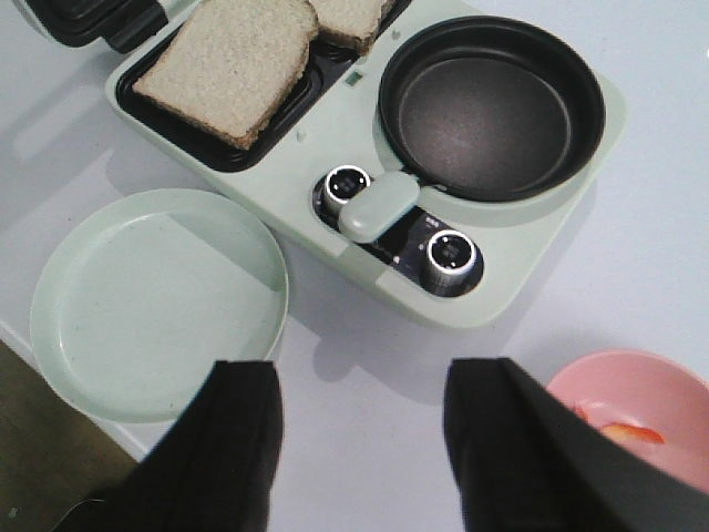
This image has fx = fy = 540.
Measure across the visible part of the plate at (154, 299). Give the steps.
True span ~ 18.5 cm
Opposite edges: (42, 373), (270, 232)
Span in the image = sqrt((270 - 42)**2 + (373 - 232)**2) = 268 px
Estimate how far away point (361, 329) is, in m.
0.41
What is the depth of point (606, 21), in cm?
53.6
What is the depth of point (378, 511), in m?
0.36
